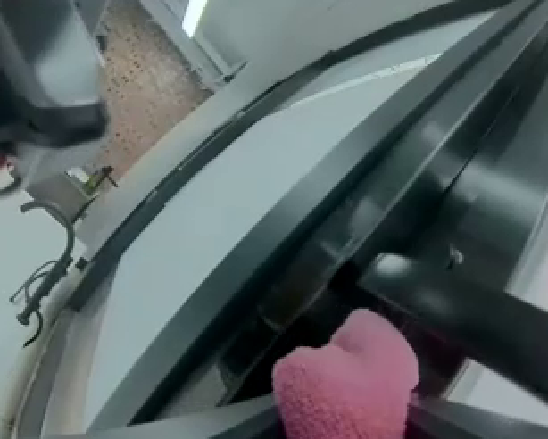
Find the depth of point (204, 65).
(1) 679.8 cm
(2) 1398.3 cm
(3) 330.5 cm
(3)
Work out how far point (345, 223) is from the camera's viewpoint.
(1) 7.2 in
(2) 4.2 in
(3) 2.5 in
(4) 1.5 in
(1)
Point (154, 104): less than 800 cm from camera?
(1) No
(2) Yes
(2)
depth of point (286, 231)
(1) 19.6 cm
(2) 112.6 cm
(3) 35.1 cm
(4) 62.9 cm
(1)
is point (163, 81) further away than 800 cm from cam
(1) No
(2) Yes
(1)
